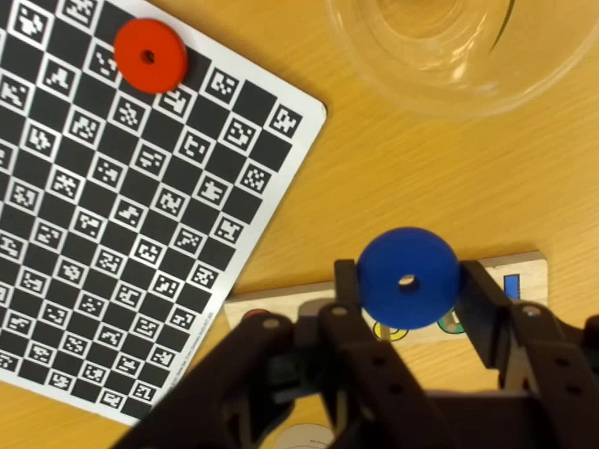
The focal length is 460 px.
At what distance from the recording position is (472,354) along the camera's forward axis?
0.330 meters

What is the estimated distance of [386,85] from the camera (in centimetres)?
26.0

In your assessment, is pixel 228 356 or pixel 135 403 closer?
pixel 228 356

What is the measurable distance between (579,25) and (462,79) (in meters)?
0.065

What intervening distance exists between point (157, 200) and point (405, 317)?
18.6cm

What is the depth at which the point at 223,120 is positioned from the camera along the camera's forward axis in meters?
0.268

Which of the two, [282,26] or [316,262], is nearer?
[282,26]

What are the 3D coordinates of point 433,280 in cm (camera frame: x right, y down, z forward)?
(4.8, 2.0, 16.1)

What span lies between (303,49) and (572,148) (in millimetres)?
168

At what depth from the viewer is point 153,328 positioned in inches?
13.24

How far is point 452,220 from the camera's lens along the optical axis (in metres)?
0.289

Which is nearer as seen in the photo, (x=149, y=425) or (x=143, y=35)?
(x=149, y=425)

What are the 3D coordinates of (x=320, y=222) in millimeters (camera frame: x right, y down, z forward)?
(14, -1, 299)

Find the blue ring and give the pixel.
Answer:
(405, 249)

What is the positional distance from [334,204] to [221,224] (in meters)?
0.074

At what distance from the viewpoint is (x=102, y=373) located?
35.6 cm

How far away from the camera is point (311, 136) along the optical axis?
269mm

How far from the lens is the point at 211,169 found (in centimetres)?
28.1
